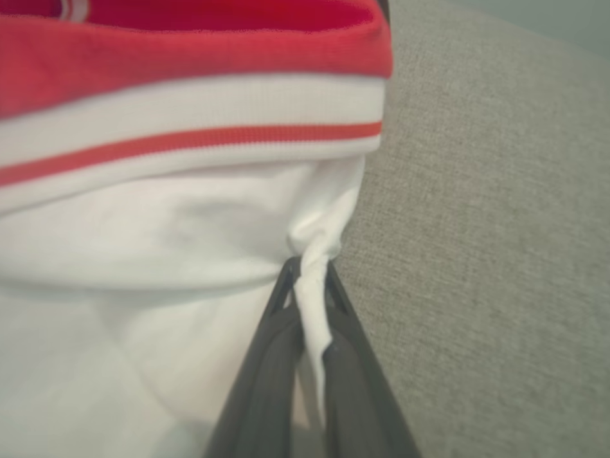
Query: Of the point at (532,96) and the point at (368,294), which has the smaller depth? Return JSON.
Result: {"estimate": "point at (368,294)"}
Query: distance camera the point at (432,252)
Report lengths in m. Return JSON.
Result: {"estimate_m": 0.104}
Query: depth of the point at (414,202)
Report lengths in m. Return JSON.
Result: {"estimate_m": 0.115}
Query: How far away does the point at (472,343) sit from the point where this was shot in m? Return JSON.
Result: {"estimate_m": 0.088}
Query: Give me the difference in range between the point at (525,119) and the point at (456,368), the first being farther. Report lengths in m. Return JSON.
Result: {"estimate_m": 0.066}
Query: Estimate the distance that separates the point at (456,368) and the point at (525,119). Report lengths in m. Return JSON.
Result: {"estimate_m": 0.131}
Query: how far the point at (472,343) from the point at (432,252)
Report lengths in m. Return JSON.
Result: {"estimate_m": 0.031}
